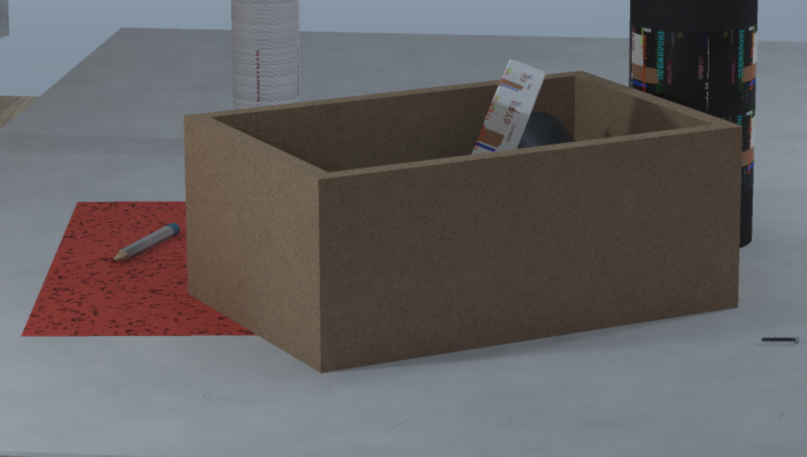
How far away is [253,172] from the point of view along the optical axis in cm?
187.5

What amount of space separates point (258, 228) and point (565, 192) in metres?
0.192

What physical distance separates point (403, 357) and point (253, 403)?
0.121 metres

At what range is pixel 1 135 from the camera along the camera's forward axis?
2.451m

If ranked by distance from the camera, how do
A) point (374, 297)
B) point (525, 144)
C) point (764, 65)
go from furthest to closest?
point (764, 65) → point (525, 144) → point (374, 297)

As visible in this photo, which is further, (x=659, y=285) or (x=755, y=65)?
(x=755, y=65)

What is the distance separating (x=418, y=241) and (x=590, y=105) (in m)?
0.277

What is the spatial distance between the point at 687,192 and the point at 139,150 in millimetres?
618

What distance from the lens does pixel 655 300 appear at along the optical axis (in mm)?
1924

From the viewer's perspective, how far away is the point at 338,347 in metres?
1.823

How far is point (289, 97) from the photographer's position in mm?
2373

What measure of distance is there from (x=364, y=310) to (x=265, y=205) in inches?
3.79

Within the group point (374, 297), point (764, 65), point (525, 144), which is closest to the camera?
point (374, 297)

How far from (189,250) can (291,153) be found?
93mm

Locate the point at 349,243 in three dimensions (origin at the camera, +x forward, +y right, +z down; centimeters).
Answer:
(181.1, -3.2, 0.9)

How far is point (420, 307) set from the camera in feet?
6.049

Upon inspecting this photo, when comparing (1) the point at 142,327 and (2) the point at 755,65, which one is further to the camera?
(2) the point at 755,65

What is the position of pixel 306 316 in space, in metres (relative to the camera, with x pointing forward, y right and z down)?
(1.830, -0.058, 0.053)

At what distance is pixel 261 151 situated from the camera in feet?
6.107

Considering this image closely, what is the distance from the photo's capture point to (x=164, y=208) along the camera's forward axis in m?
2.216

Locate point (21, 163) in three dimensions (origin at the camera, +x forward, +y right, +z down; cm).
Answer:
(235.6, -29.8, -5.1)

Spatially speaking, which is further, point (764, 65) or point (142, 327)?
point (764, 65)

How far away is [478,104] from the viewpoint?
2.049 metres
